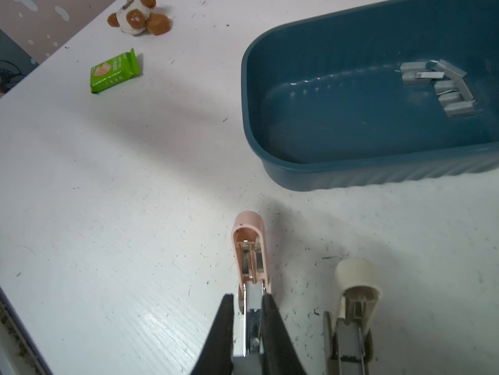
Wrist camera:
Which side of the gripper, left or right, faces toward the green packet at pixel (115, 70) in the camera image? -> left
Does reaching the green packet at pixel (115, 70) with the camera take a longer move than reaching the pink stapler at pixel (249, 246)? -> yes
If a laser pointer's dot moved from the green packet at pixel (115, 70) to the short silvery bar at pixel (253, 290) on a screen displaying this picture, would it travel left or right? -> right
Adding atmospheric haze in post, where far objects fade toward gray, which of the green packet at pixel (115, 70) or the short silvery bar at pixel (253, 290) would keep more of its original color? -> the short silvery bar
